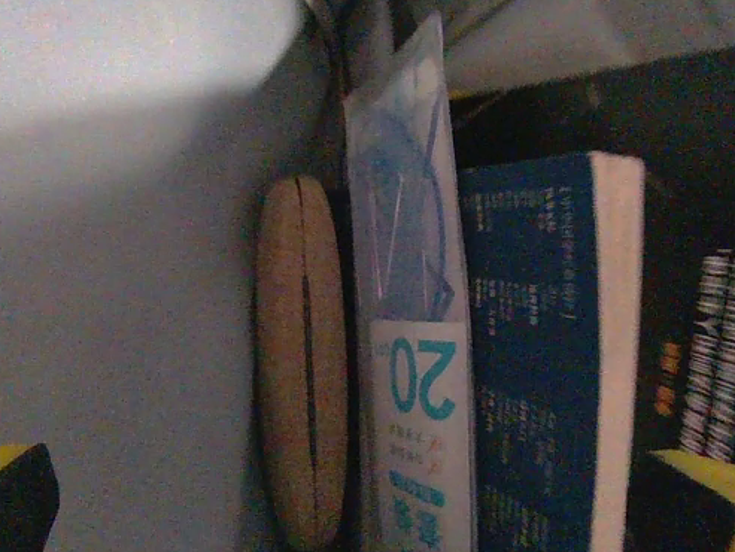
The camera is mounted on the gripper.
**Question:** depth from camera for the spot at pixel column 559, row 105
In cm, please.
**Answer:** 17.1 cm

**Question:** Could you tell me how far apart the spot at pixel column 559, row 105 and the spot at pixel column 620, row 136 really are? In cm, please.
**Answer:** 2.2 cm

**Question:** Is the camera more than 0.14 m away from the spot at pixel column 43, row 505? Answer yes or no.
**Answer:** No

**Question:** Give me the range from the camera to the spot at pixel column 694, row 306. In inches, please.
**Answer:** 5.7 in

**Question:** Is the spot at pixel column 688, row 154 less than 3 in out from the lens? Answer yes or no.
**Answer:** No

